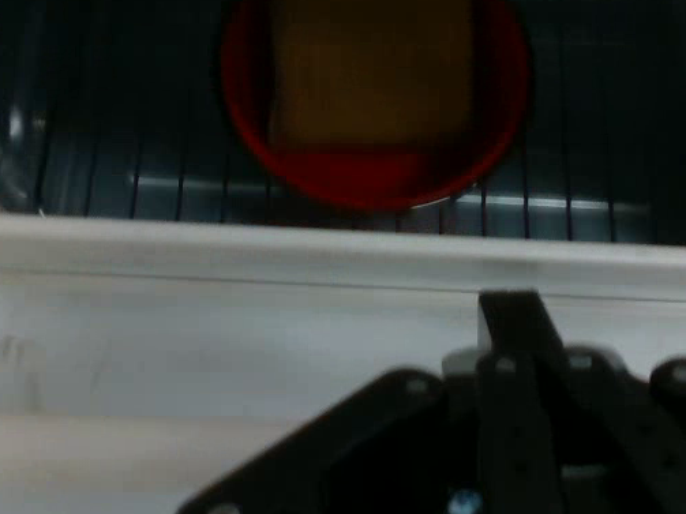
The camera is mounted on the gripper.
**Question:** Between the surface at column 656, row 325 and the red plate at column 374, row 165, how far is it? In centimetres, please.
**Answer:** 19.5 cm

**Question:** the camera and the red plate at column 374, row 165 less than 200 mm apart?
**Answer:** no

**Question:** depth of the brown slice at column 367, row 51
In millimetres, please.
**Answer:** 431 mm

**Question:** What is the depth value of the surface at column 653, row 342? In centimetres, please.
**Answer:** 47.9 cm

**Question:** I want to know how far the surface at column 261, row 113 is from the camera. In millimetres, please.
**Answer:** 430 mm

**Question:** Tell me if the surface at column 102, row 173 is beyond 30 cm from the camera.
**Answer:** yes

